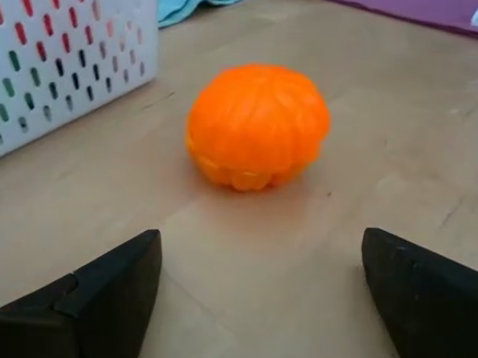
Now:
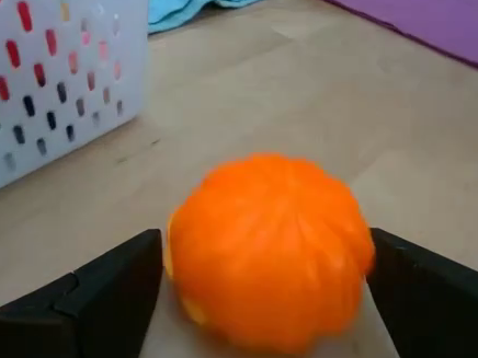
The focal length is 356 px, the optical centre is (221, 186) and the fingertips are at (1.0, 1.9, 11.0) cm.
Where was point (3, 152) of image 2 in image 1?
[42, 104]
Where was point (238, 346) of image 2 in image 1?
[241, 190]
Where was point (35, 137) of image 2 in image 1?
[64, 94]
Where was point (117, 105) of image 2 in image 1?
[123, 74]
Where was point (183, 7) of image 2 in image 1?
[182, 7]
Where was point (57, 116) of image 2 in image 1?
[79, 78]
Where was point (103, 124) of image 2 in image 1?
[114, 89]
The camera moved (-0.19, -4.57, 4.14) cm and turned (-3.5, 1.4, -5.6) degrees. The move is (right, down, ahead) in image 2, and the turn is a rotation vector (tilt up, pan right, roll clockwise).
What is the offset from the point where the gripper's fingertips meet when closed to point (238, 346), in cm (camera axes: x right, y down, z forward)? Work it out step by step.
Same point in image 1: (241, 190)
Lens distortion: small
Corrected for the turn = (241, 190) rotated by (3.5, -1.4, 5.6) degrees = (233, 170)
Parallax in y = 170 − 346 = -176 px
Pixels from centre = 170 − 186 = -16 px
Depth = (focal length × move down − pixels from centre × move ahead) ÷ parallax = (356 × (-4.57) − (-16) × 4.14) ÷ (-176) = (-1626.92 − (-66.24)) ÷ (-176) = -1560.68 ÷ (-176) = 8.9 cm
Right of the camera = (x − centre x) × depth ÷ focal length = (238 − 221) × 8.9 ÷ 356 = 0.4 cm
Down from the camera = (y − centre y) × depth ÷ focal length = (346 − 186) × 8.9 ÷ 356 = 4.0 cm
Offset = (right, down, depth) − fingertips = (0.4, 4.0, 8.9) − (1.0, 1.9, 11.0) = (-0.6, 2.1, -2.1) cm
Between the fingers? maybe
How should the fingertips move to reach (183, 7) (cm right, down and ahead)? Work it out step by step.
Same point in image 1: (182, 7)
Lens distortion: small
Corrected for the turn = (182, 7) rotated by (3.5, -1.4, 5.6) degrees = (191, -25)
Parallax in y = -25 − 7 = -32 px
Pixels from centre = -25 − 186 = -211 px
Depth = (focal length × move down − pixels from centre × move ahead) ÷ parallax = (356 × (-4.57) − (-211) × 4.14) ÷ (-32) = (-1626.92 − (-873.54)) ÷ (-32) = -753.38 ÷ (-32) = 23.5 cm
Right of the camera = (x − centre x) × depth ÷ focal length = (183 − 221) × 23.5 ÷ 356 = -2.5 cm
Down from the camera = (y − centre y) × depth ÷ focal length = (7 − 186) × 23.5 ÷ 356 = -11.8 cm
Offset = (right, down, depth) − fingertips = (-2.5, -11.8, 23.5) − (1.0, 1.9, 11.0) = (-3.5, -13.7, 12.5) cm
Between the fingers? no
